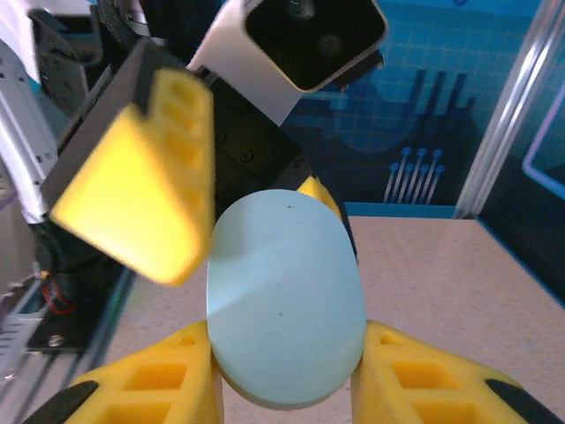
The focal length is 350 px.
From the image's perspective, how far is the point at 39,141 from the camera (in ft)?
1.248

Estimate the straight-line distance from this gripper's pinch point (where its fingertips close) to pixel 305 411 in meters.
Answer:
0.354

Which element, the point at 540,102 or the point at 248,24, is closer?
the point at 248,24

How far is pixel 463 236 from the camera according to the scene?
736 mm

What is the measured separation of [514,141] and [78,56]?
81.6 centimetres

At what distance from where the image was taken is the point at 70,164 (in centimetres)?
9.2

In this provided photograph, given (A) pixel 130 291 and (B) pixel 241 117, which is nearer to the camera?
(B) pixel 241 117

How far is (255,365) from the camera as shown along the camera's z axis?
80 mm

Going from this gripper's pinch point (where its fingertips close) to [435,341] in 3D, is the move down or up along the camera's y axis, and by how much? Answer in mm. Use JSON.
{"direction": "down", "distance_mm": 147}

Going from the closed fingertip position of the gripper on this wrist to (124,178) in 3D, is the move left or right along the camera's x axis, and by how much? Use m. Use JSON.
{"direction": "left", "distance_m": 0.038}

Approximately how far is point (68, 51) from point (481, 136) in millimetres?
805

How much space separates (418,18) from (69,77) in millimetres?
626

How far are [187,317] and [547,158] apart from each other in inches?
27.91

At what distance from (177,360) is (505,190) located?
86.1cm

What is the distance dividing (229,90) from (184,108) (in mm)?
43

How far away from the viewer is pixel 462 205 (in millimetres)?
851

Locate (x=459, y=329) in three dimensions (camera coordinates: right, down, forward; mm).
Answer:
(265, 171, 517)

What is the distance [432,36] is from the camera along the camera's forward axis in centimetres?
64.8

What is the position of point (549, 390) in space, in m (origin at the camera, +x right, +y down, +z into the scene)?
(0.344, 0.227, 0.444)

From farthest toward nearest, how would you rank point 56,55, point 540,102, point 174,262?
1. point 540,102
2. point 56,55
3. point 174,262

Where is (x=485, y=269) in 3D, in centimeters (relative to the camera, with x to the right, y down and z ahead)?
(38.0, 10.2, 64.5)

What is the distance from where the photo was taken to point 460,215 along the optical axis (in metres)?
0.854

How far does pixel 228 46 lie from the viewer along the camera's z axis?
0.143 meters

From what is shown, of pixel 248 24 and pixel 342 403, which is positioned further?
pixel 342 403

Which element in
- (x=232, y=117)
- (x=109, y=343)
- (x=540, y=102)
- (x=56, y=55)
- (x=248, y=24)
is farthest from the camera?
(x=540, y=102)

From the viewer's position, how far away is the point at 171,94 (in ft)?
0.321

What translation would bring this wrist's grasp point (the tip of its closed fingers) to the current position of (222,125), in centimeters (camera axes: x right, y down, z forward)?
(-2.7, -7.2, 5.1)
